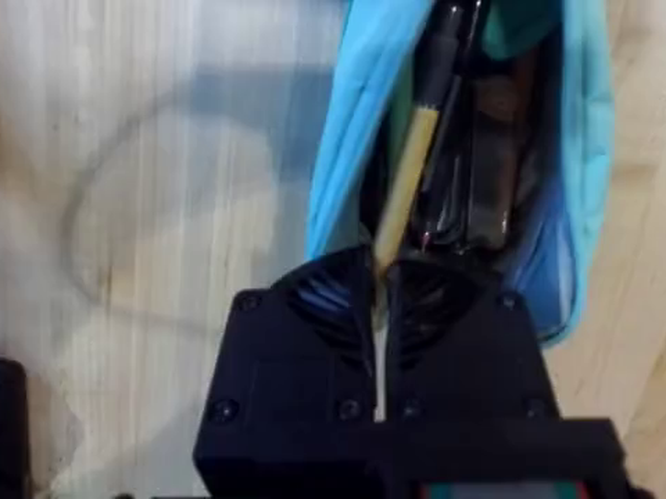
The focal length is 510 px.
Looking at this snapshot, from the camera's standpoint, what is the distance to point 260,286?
294mm

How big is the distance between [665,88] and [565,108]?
0.123 m

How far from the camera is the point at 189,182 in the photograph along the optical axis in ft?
0.906

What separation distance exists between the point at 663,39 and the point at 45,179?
0.329 m

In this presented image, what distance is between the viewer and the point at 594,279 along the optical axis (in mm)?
291

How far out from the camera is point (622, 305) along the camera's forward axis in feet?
0.969

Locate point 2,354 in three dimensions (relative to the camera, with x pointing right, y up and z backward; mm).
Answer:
(-190, -60, -311)

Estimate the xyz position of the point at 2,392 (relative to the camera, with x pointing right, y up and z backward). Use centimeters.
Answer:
(-18.8, -8.2, -30.8)

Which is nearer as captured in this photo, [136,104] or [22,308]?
[136,104]

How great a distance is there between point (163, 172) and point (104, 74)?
0.054 meters

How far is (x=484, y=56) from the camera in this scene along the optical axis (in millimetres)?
226

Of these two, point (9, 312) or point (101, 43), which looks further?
point (9, 312)

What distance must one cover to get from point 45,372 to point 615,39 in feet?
1.205

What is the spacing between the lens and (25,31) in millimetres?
254

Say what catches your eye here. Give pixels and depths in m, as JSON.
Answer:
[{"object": "yellow pen", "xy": [405, 187], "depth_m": 0.174}]

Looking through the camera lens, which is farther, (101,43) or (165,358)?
(165,358)

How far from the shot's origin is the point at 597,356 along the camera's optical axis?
1.006ft

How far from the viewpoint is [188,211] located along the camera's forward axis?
28.1 cm
